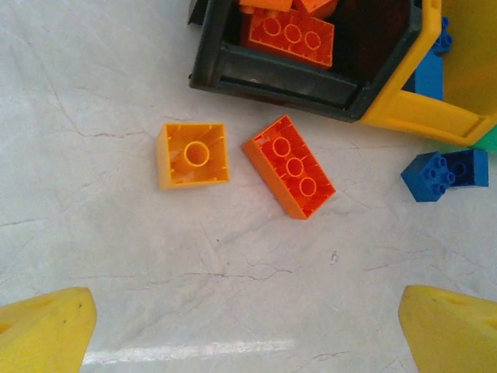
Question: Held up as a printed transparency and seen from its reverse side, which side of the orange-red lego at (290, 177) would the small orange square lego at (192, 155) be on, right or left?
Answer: Right

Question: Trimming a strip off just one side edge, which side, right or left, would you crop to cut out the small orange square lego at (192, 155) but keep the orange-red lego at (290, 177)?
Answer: Left

